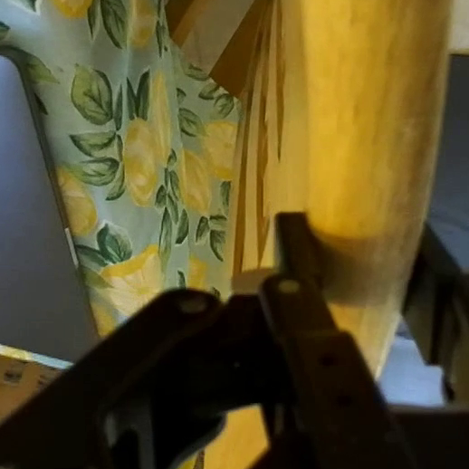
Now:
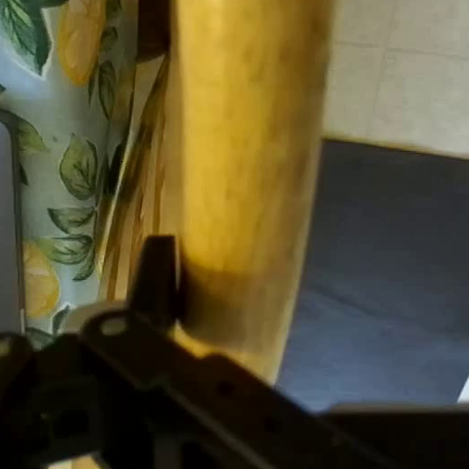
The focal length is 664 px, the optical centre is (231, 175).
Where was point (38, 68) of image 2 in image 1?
[31, 4]
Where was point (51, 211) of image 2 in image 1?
[72, 137]
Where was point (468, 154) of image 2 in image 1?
out of view
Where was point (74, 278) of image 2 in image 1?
[107, 198]
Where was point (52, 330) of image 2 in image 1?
[99, 247]
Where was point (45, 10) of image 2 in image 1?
out of view
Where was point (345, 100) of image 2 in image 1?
hidden
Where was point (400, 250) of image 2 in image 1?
out of view
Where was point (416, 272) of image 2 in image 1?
out of view
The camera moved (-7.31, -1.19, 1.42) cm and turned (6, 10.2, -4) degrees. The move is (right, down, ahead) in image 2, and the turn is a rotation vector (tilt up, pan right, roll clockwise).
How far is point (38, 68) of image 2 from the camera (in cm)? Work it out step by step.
Match in image 1: (31, 4)
Lens distortion: small
Without the rotation = (31, 4) rotated by (-6, -10.2, 4) degrees = (-89, 49)
Shift in x = -89 - 38 = -127 px
Pixels from centre = -89 - 231 = -320 px
Depth = (focal length * move right - pixels from centre * move ahead) / shift = (664 * (-7.31) - (-320) * 1.42) / (-127) = (-4853.84 - (-454.4)) / (-127) = -4399.44 / (-127) = 34.6 cm
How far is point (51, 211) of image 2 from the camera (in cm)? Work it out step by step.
Match in image 1: (72, 137)
Lens distortion: small
Without the rotation = (72, 137) rotated by (-6, -10.2, 4) degrees = (-59, 191)
Shift in x = -59 - 51 = -110 px
Pixels from centre = -59 - 231 = -290 px
Depth = (focal length * move right - pixels from centre * move ahead) / shift = (664 * (-7.31) - (-290) * 1.42) / (-110) = (-4853.84 - (-411.8)) / (-110) = -4442.04 / (-110) = 40.4 cm
